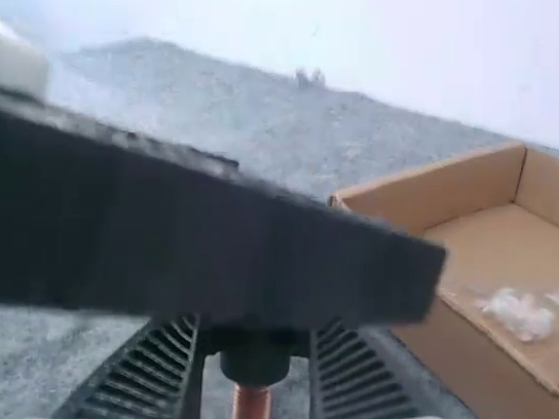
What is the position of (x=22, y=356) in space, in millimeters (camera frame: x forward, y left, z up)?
(183, 100, -57)

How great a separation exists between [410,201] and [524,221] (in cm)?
9.1

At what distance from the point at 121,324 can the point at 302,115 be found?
12.61 inches

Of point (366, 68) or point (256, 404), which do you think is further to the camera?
point (366, 68)

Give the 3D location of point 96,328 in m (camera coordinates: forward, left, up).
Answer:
(0.196, 0.076, -0.049)

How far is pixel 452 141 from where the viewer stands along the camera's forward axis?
0.429 m

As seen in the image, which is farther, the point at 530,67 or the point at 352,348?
the point at 530,67

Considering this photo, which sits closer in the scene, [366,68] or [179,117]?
[179,117]

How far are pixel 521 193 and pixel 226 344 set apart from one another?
265 millimetres

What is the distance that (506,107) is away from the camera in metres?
0.446

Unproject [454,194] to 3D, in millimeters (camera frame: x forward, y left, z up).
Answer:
(285, -108, 9)

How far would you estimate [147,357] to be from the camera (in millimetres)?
92

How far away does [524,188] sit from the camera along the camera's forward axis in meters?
0.307

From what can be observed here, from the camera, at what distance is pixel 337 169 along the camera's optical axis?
1.203 feet

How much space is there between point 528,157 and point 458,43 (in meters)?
0.199

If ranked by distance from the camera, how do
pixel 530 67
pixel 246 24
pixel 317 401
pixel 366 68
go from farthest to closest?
pixel 246 24, pixel 366 68, pixel 530 67, pixel 317 401

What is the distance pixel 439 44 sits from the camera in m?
0.463

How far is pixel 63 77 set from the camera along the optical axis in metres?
0.553

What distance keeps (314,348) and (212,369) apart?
0.303ft

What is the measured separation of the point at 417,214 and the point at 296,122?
0.697 ft

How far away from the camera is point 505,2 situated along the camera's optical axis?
41.0cm

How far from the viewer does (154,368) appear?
0.296ft

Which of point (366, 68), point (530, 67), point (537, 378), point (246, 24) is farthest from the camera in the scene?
point (246, 24)
